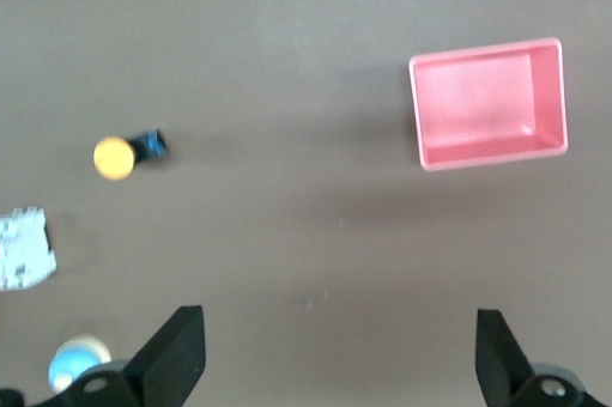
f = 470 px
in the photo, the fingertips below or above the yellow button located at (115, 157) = below
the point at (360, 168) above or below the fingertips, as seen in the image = above
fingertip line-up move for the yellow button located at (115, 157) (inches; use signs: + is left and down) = 9.6, -0.8
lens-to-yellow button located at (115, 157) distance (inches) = 17.9
